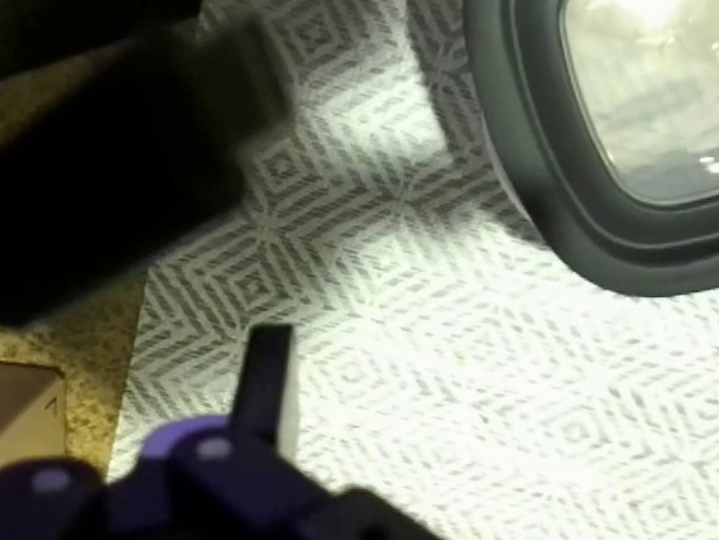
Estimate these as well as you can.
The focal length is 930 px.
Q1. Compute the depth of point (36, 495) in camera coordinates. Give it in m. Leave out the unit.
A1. 0.104

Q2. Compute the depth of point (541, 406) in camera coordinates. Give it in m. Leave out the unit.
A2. 0.499

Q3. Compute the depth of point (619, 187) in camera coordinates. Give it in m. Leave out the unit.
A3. 0.367

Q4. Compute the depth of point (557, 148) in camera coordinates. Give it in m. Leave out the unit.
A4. 0.359

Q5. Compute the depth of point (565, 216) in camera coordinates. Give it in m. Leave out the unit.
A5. 0.362

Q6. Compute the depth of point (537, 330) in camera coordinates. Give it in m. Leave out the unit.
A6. 0.484

